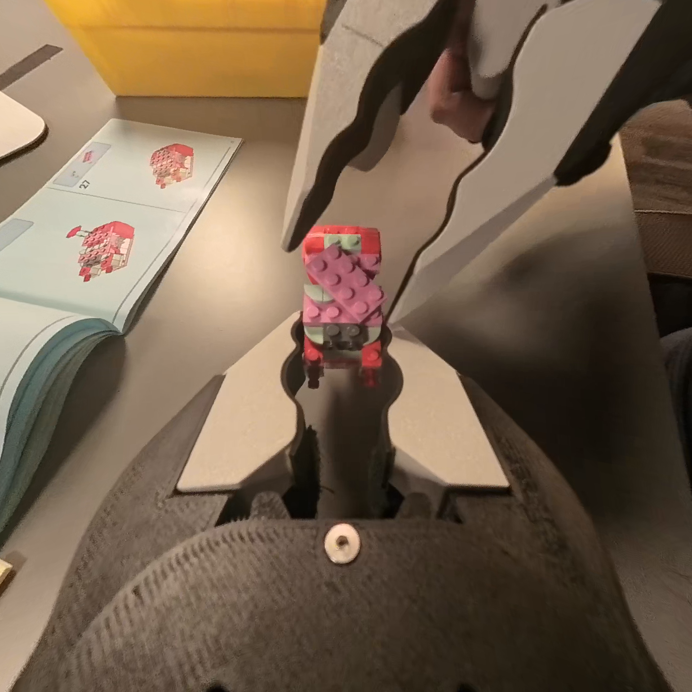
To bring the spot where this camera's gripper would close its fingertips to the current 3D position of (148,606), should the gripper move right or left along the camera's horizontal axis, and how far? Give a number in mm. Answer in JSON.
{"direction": "left", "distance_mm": 29}

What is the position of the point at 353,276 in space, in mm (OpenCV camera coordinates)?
(3, -28, 117)

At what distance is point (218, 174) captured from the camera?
233 millimetres

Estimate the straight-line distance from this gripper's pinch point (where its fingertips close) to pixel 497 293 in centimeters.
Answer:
10.9

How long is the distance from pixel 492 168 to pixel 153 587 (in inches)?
4.83

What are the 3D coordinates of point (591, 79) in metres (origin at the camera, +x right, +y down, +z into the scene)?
(0.065, -0.070, 0.076)

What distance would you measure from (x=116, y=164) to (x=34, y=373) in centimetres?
19.7

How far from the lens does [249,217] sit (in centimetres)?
21.5

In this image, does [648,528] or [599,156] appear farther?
[599,156]

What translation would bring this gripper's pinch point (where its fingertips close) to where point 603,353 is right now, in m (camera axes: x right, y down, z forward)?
(0.154, 0.020, 0.022)

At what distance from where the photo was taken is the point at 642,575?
0.128m

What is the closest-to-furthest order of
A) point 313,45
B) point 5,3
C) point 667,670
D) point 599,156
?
point 667,670 < point 599,156 < point 313,45 < point 5,3

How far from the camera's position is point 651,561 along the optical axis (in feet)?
0.427

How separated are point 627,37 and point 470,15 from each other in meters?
0.062

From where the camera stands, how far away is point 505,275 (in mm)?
198

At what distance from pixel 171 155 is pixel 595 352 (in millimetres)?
345

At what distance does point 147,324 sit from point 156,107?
23.9 centimetres

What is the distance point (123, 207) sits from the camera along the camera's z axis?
0.215 meters

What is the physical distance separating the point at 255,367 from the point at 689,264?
1.407ft

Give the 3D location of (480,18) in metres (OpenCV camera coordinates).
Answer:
(0.047, -0.114, 0.101)

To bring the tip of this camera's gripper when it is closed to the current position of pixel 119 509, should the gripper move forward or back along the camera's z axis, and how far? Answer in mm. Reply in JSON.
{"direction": "back", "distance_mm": 94}

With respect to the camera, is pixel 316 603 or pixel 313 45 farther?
pixel 313 45

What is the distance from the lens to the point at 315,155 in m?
0.097

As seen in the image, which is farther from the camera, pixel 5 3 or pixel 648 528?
pixel 5 3

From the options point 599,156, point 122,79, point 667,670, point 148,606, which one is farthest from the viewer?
point 122,79

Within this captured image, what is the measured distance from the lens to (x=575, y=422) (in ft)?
0.513

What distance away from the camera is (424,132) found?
26.5 centimetres
